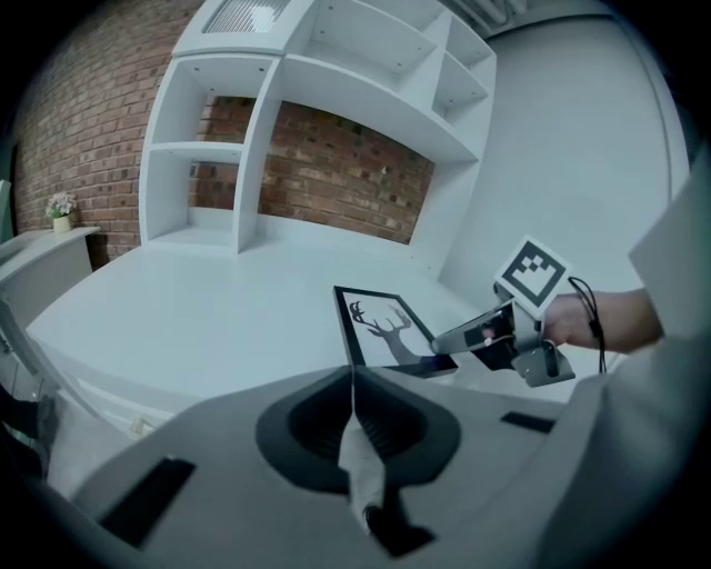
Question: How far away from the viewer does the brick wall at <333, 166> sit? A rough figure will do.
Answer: ~60 centimeters

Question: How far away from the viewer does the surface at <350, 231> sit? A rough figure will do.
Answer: ~67 centimeters

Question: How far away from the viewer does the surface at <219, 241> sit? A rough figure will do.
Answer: ~38 centimeters

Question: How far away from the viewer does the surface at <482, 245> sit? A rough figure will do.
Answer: ~51 centimeters

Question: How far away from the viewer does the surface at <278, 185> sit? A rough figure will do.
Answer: ~57 centimeters

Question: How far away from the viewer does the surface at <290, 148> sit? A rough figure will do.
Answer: ~52 centimeters

